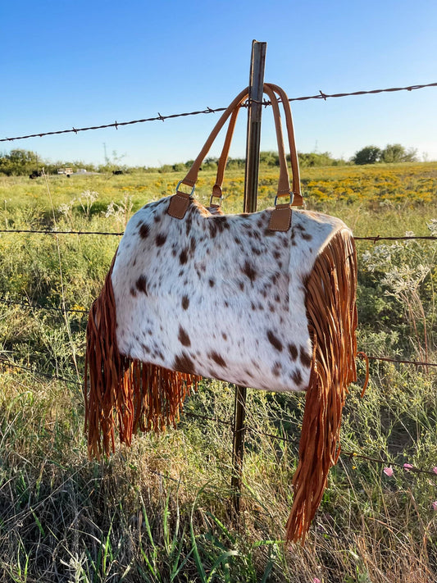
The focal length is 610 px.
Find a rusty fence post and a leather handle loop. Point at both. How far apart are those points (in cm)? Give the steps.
Rusty fence post: at (248, 207), depth ≈ 178.2 cm
Leather handle loop: at (225, 148), depth ≈ 168.7 cm
Offset across the image ≈ 16.3 cm
Depth offset = 178.2 - 168.7 = 9.5 cm
Total distance = sqrt(offset across the image^2 + depth offset^2) = sqrt(16.3^2 + 9.5^2) = 18.9 cm
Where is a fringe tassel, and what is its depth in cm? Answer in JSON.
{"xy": [325, 375], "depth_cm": 142.2}
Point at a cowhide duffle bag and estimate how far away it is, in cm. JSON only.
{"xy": [226, 313], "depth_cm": 148.6}
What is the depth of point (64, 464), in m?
2.207
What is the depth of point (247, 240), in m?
1.468
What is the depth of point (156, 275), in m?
1.608
